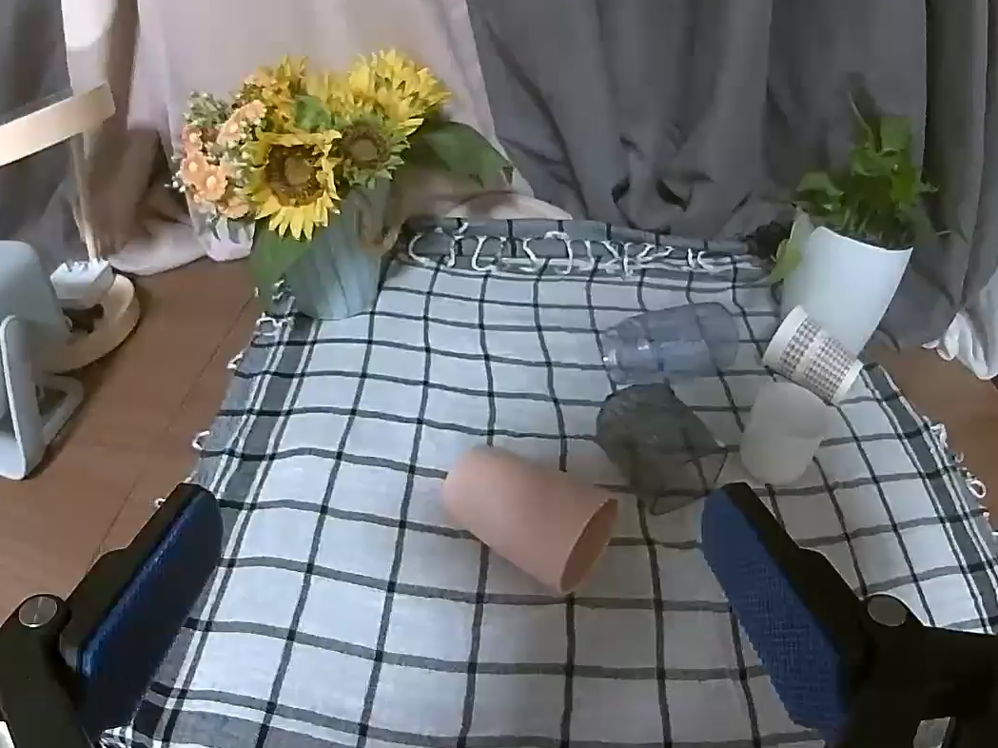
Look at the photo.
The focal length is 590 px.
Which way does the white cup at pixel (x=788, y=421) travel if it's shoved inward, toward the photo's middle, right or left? Left
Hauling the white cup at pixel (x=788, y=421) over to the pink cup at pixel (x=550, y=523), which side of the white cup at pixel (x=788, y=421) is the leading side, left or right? Left
